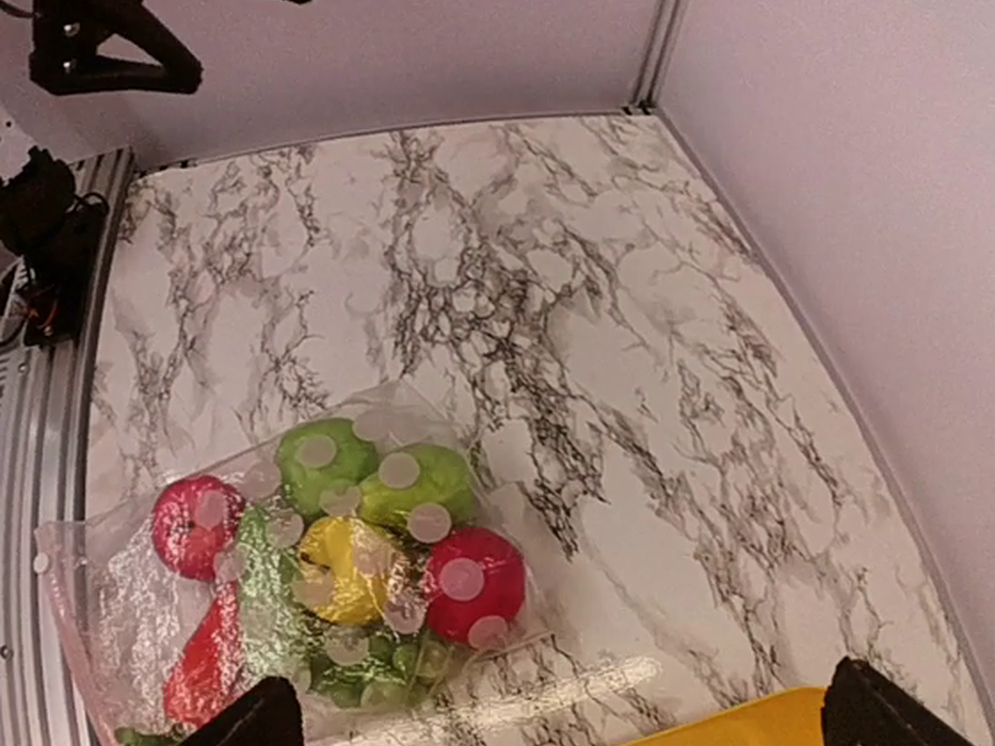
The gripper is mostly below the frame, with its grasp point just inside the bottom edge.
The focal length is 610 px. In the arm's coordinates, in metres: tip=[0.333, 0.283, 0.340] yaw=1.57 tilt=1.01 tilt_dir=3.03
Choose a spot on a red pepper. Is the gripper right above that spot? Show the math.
Red pepper: at (203, 681)
Where the gripper would land: (473, 736)
Offset right in the picture ≈ -0.172 m
Offset up in the picture ≈ 0.015 m
Picture right, in the arm's axes = (cos(yaw), sin(yaw)) = (cos(1.57), sin(1.57)) = (0.001, 1.000)
Picture up, in the arm's axes = (-sin(yaw), cos(yaw)) = (-1.000, 0.001)
Move = offset right × picture right + offset up × picture up = -0.172 × (0.001, 1.000) + 0.015 × (-1.000, 0.001) = (-0.015, -0.172) m
Goal = tip + move = (0.333, 0.283) + (-0.015, -0.172) = (0.318, 0.111) m
Distance to move = √((-0.015)² + (-0.172)²) = 0.173 m
Lined up (within 0.02 m)? 0.173 ≥ 0.02, so no
